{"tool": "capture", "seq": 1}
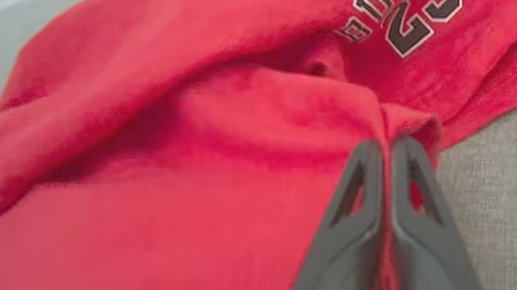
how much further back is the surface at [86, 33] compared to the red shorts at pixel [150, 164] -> 39 mm.
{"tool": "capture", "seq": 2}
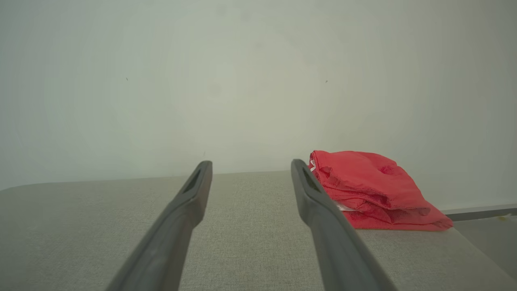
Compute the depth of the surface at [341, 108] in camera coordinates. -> 595 mm.
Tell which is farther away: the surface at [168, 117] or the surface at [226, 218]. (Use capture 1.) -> The surface at [168, 117].
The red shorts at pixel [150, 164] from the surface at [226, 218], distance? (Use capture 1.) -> 40 mm.
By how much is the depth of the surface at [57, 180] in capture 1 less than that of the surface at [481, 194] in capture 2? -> 505 mm.
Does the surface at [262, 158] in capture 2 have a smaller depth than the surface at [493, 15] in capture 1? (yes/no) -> No.
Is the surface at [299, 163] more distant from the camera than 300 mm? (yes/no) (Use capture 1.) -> No.
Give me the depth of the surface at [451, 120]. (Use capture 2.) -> 602 mm.
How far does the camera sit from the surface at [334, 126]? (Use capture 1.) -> 142 mm.
